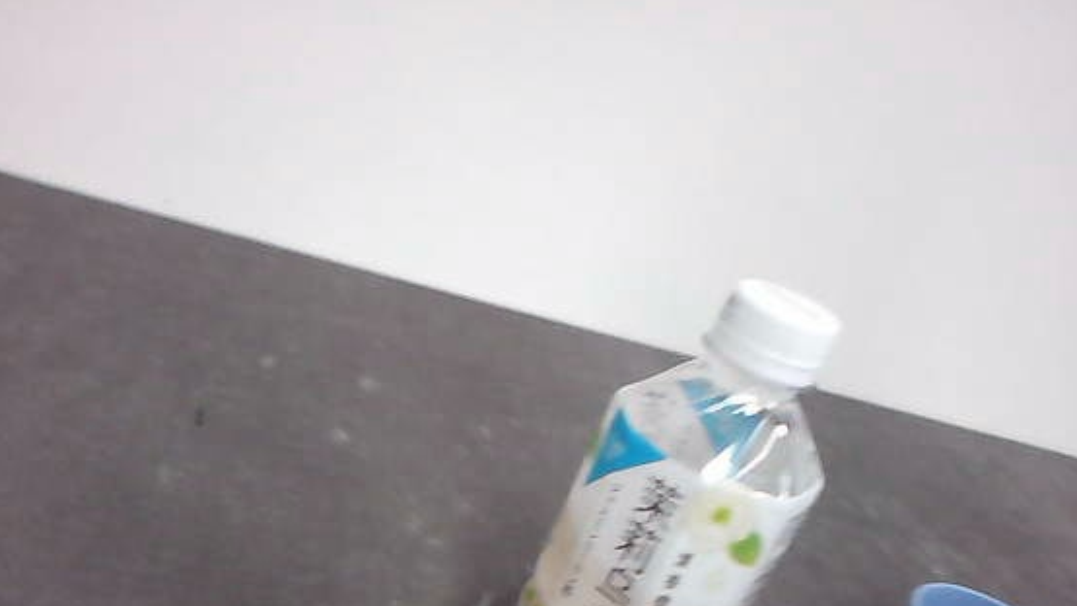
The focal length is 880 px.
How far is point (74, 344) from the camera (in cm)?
50.1
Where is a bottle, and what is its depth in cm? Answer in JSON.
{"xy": [698, 478], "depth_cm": 23.0}
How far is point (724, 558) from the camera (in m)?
0.239
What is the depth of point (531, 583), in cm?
28.6
